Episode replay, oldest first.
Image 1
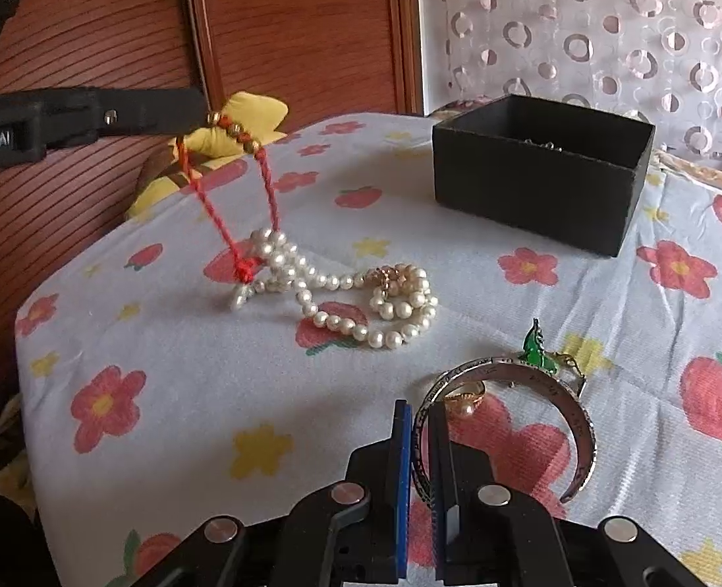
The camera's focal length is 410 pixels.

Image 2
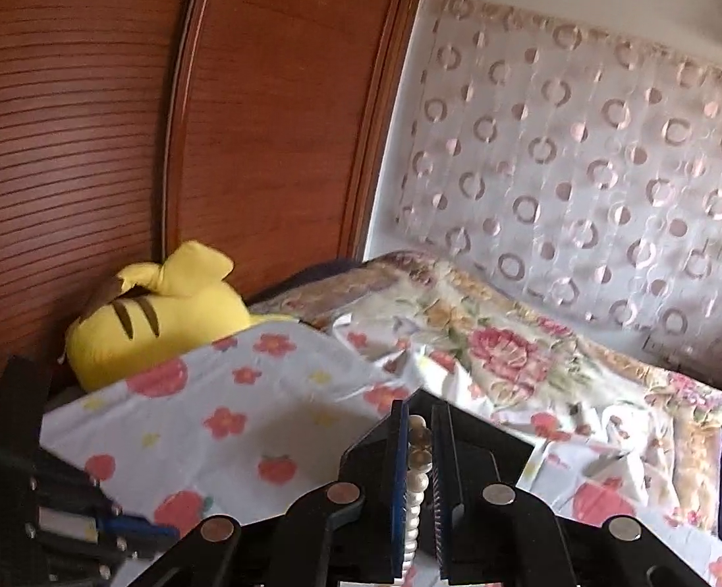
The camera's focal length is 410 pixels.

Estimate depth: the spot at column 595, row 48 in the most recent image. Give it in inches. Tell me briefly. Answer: Around 58.7 inches.
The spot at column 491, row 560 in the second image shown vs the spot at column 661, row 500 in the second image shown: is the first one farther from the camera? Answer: nope
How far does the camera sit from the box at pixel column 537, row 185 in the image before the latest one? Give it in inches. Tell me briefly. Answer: About 8.3 inches.
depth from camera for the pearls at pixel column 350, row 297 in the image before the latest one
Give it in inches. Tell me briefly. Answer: 8.3 inches or so.
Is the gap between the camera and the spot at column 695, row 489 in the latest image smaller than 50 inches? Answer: yep
